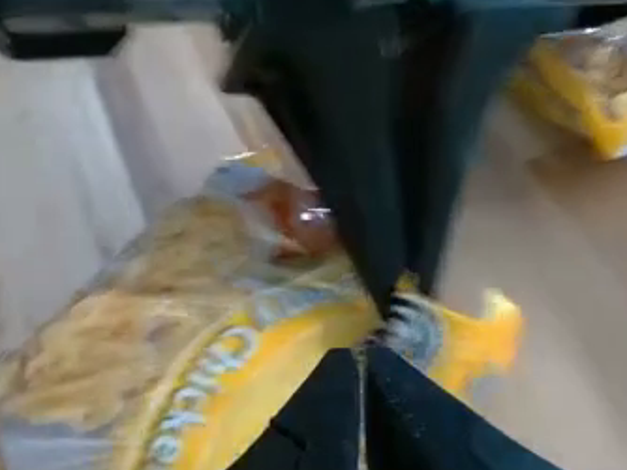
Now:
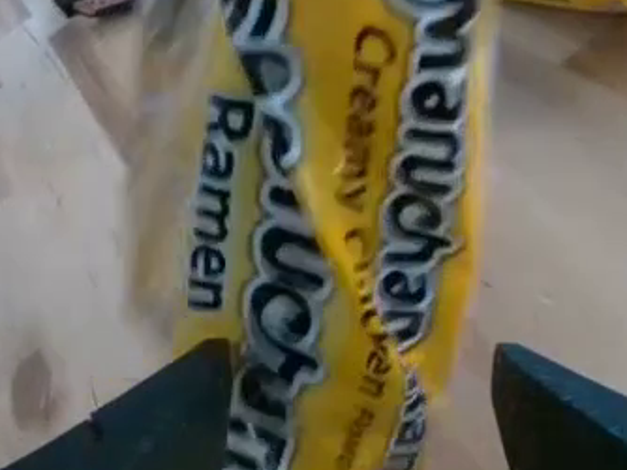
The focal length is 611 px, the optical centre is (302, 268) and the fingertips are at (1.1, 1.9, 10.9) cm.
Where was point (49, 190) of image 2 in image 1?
[11, 102]
